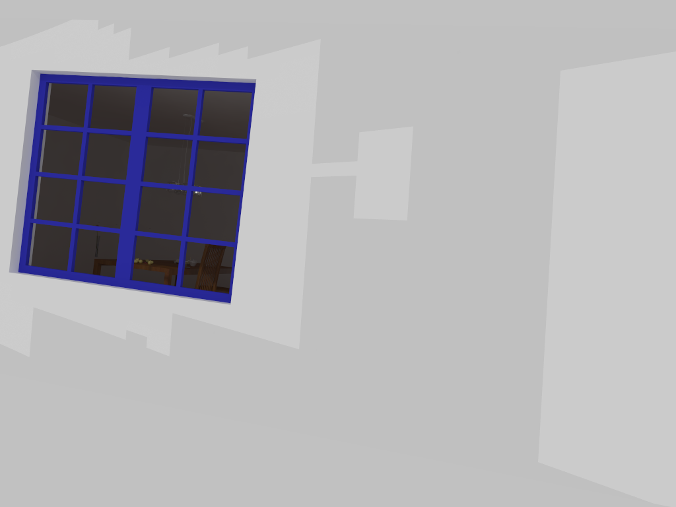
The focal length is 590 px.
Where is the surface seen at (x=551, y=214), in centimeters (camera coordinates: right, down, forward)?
(118, -22, 323)

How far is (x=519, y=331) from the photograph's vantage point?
3261 millimetres

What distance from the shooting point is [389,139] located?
347 cm

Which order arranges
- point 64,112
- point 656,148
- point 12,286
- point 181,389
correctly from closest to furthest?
point 656,148, point 181,389, point 12,286, point 64,112

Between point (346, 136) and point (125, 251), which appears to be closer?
point (346, 136)

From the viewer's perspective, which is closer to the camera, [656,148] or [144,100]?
[656,148]

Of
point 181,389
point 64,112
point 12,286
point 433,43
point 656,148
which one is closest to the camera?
point 656,148

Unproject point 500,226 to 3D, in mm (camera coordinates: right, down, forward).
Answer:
(917, -154, 3299)

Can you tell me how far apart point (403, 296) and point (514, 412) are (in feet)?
2.92

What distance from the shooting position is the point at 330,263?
3540 millimetres

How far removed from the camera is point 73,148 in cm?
844

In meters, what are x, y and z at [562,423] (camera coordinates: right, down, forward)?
(1.22, 0.93, 3.20)

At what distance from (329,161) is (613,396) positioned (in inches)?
81.3

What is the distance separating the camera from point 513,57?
3.30 m

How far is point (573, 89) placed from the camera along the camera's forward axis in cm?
322

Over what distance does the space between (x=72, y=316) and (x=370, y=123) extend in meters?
2.38

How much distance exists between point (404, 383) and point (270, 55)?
7.12ft

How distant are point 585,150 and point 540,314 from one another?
93 centimetres

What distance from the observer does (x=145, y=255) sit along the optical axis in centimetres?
971

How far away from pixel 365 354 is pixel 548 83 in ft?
6.10

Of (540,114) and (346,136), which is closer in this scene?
(540,114)

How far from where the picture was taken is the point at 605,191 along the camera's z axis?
3168 millimetres

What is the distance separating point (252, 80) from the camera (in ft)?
12.2
